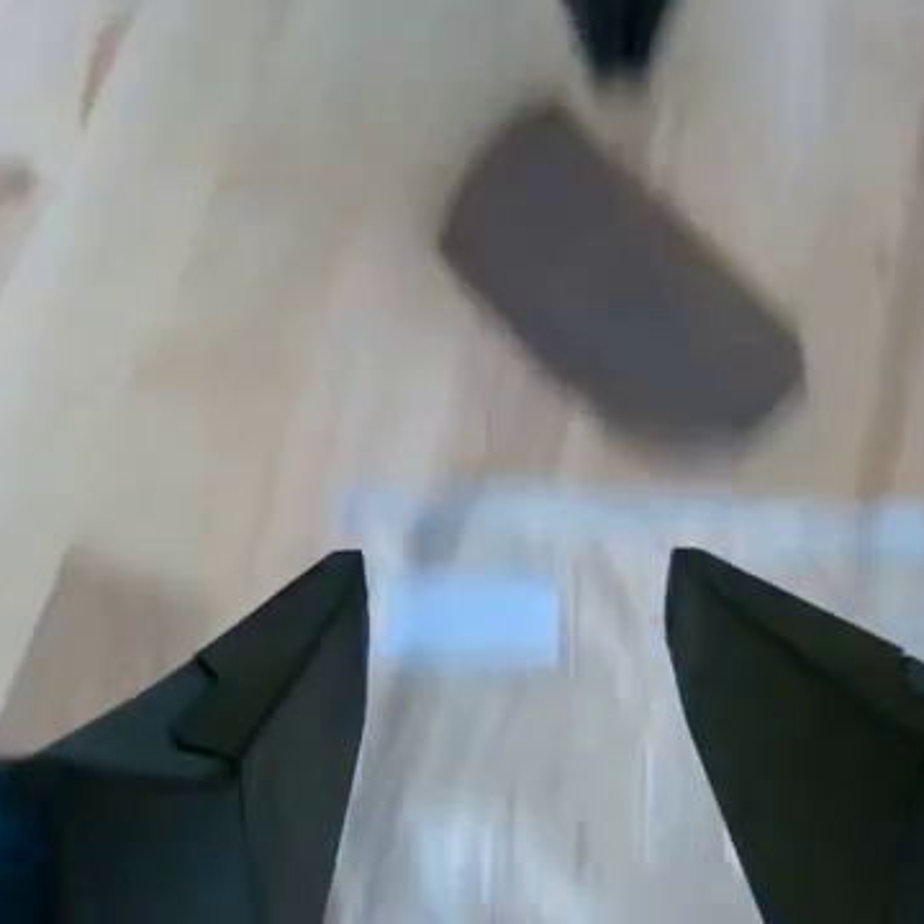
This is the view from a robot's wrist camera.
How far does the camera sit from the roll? 26.3 cm
